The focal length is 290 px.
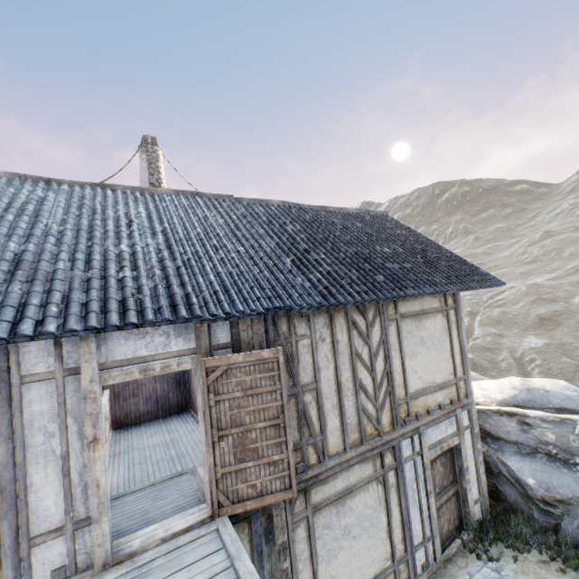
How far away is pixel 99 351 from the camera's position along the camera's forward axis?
12.0ft

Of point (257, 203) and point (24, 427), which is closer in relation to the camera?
point (24, 427)

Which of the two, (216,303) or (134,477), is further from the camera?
(134,477)

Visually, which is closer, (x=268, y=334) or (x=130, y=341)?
(x=130, y=341)

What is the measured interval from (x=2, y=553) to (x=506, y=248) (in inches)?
3027

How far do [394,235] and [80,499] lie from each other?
8781 millimetres

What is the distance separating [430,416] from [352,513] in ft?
8.69

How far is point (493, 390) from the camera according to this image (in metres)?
9.47

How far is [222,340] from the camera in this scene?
444 centimetres

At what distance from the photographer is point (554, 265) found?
148 feet

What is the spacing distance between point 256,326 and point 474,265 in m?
6.74

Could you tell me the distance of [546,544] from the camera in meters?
6.36

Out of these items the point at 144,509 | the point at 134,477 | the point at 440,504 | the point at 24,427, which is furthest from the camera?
the point at 440,504

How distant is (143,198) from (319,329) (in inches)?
193

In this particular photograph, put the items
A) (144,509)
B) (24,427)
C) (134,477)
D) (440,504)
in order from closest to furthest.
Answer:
1. (24,427)
2. (144,509)
3. (134,477)
4. (440,504)

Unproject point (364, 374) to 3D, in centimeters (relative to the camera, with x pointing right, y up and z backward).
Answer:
(147, -167, -575)

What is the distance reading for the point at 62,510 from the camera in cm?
335

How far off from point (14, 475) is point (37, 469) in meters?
0.19

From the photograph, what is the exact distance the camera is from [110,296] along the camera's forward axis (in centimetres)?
353

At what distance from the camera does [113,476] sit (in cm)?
563

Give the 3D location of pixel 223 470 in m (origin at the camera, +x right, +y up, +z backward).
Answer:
(-0.94, -2.55, -4.10)

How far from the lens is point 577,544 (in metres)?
6.36

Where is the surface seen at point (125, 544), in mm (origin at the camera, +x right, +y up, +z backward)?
(-2089, -3246, -3709)
